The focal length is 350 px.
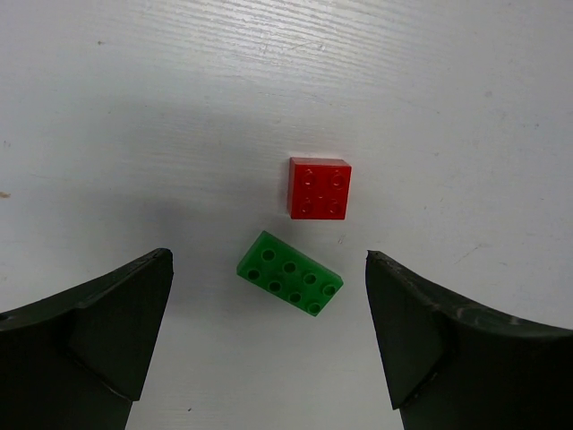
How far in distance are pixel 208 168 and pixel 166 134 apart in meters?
0.03

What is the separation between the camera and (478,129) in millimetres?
210

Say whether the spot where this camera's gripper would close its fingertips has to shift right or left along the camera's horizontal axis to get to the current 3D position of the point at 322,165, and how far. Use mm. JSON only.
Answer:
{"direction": "right", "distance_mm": 29}

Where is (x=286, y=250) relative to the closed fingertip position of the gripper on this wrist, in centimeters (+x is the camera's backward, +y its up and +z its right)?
(-6.8, -0.3, 1.0)

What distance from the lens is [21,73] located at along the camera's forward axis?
175 millimetres

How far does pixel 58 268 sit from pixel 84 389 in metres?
0.16

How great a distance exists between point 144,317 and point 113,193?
0.347 ft

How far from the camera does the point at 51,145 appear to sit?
18.9 centimetres

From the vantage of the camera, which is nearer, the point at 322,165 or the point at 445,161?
the point at 322,165

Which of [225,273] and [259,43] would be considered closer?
[259,43]

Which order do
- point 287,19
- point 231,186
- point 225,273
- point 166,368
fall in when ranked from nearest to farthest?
1. point 287,19
2. point 231,186
3. point 225,273
4. point 166,368

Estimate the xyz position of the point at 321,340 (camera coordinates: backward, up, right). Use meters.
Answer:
(-0.256, -0.089, 0.031)

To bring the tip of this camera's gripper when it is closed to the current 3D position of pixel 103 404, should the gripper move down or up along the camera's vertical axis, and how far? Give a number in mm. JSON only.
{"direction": "down", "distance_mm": 34}

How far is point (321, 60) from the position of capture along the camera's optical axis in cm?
18.7

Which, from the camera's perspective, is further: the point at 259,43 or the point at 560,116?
the point at 560,116

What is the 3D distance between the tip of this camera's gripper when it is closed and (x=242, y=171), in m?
0.07

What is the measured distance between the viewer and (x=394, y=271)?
0.11 m

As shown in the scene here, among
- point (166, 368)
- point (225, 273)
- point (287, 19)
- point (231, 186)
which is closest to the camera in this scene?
point (287, 19)

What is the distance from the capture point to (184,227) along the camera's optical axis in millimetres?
213

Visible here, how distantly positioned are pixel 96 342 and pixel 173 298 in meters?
0.14

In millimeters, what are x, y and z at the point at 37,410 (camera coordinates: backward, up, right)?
(-72, -40, -50)

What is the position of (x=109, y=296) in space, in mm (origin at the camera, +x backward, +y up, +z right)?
(-97, -22, -47)

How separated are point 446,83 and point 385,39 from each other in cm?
4.4

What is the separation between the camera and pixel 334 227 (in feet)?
0.73

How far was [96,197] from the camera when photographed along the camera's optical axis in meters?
0.20

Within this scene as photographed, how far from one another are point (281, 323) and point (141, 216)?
0.12 m

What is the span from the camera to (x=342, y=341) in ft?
0.85
